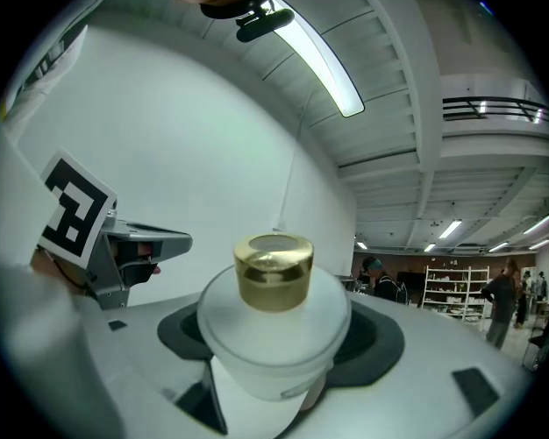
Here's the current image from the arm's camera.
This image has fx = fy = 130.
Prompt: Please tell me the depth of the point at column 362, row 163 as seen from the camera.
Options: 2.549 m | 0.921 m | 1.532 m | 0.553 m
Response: 1.532 m

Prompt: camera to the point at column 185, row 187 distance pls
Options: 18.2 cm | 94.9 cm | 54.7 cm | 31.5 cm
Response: 54.7 cm

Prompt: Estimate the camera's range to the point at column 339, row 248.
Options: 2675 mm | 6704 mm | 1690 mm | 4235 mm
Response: 1690 mm

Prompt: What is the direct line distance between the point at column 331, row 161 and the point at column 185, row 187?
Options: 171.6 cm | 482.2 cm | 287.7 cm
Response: 171.6 cm

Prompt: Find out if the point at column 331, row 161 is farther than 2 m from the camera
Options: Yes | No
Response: No

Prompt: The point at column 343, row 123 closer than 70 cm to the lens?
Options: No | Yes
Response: No

